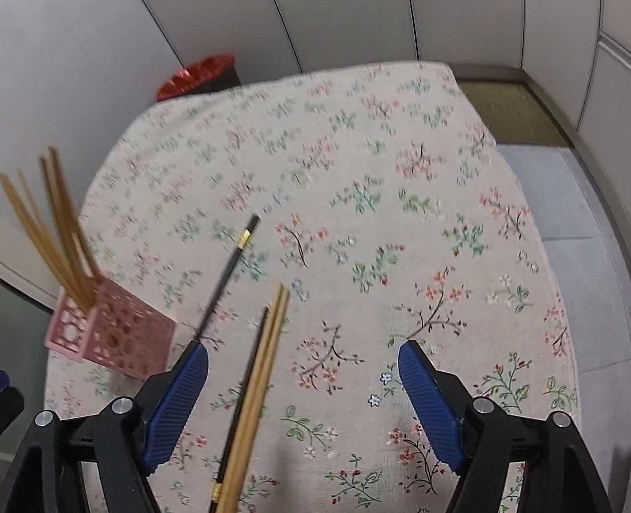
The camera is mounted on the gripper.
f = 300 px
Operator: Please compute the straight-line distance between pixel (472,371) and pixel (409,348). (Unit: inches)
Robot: Around 4.6 inches.
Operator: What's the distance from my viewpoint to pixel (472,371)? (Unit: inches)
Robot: Around 7.2 inches.
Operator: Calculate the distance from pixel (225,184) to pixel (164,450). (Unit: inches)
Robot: Around 13.1 inches.
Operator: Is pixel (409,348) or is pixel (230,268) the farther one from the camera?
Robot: Pixel (230,268).
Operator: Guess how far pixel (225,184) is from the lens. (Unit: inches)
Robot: Around 13.9 inches.
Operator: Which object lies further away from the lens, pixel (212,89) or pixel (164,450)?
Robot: Pixel (212,89).
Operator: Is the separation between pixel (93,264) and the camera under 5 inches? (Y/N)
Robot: N.
